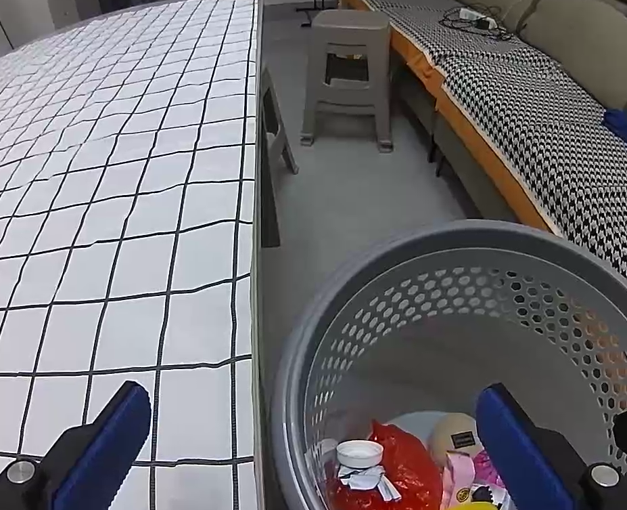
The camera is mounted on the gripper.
Question: Does the spot at 162,406 fall at a range of less than 3.4 inches from the camera? (yes/no)
Answer: No

Question: Which is farther from the spot the photo was taken from, the spot at 239,59 or the spot at 360,481?
Answer: spot at 239,59

Question: the camera and the spot at 83,133 more than 6 inches apart? (yes/no)
Answer: Yes

Question: Quick one: the spot at 584,349 or the spot at 583,82, which is farther out from the camera?
Answer: spot at 583,82

Question: the depth at the spot at 193,213? (in inches) Leave out the unit.
Answer: 10.2

